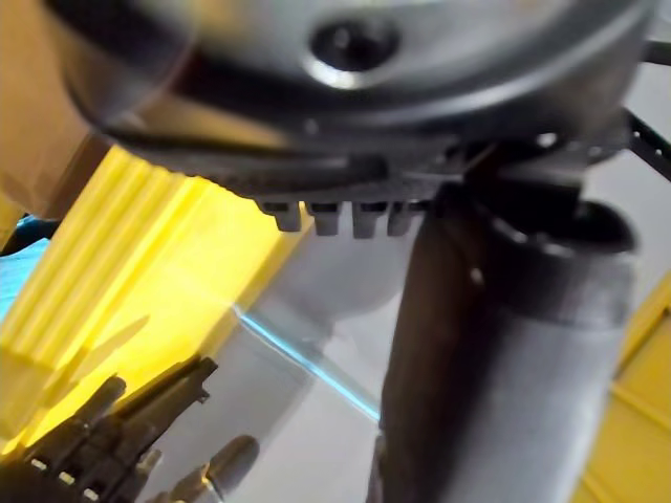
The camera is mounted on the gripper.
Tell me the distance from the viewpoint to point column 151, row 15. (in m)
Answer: 0.038 m
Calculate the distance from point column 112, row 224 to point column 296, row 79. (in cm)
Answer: 18.7 cm
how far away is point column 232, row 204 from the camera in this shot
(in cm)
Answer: 25.9 cm
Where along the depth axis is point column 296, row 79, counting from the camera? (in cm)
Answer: 4.2 cm
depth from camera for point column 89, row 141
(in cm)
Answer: 36.9 cm
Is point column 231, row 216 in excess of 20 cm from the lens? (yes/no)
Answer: yes
